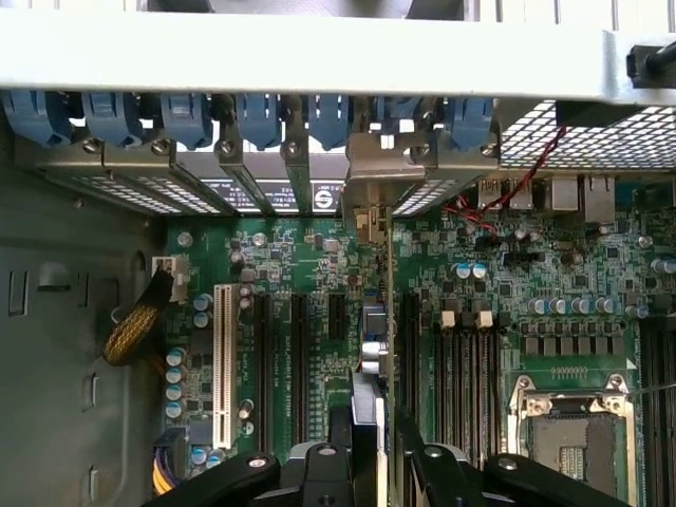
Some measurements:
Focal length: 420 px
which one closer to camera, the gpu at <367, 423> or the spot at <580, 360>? The nearer one is the gpu at <367, 423>.
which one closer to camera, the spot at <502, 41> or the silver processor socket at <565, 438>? The nearer one is the spot at <502, 41>.
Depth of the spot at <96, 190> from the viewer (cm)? The camera is 15.6 cm from the spot at <96, 190>.
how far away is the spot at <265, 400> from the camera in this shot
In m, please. Looks like 0.230 m.
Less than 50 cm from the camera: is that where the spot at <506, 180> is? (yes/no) Yes
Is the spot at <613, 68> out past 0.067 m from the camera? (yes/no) Yes
